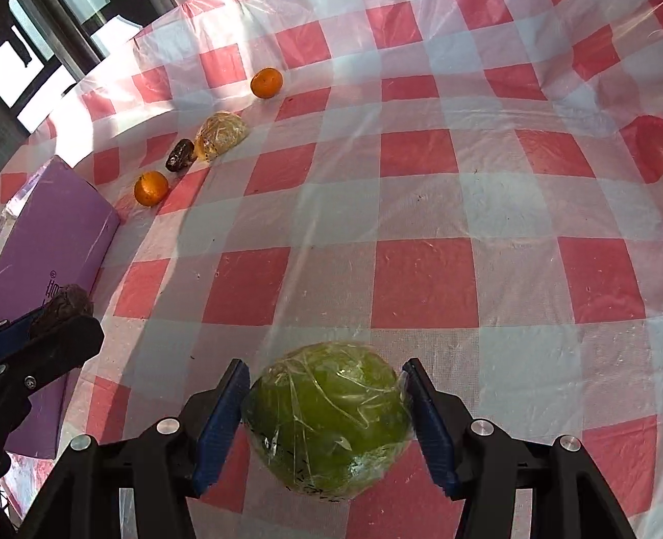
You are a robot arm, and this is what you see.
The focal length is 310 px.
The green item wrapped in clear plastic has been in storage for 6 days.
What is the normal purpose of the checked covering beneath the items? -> It is normally used to cover and protect the surface of a table.
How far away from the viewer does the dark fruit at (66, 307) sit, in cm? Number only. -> 9.4
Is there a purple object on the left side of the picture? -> Yes, there is.
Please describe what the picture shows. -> A robotic gripper is positioned around a green, round item wrapped in clear plastic on a red and white checked tablecloth, with small orange fruits, other small items and a purple box farther to the left.
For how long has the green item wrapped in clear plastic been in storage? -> It has been in storage for 6 days.
